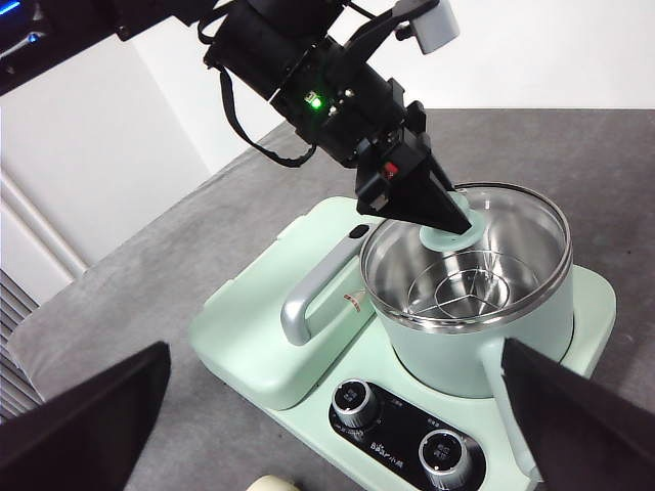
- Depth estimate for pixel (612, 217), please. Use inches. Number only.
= 21
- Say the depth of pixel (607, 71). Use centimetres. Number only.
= 67
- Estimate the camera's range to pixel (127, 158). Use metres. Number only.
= 1.38
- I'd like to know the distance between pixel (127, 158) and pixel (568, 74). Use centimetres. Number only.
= 118
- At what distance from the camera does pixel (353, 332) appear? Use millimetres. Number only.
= 438
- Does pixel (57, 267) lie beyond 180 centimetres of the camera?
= no
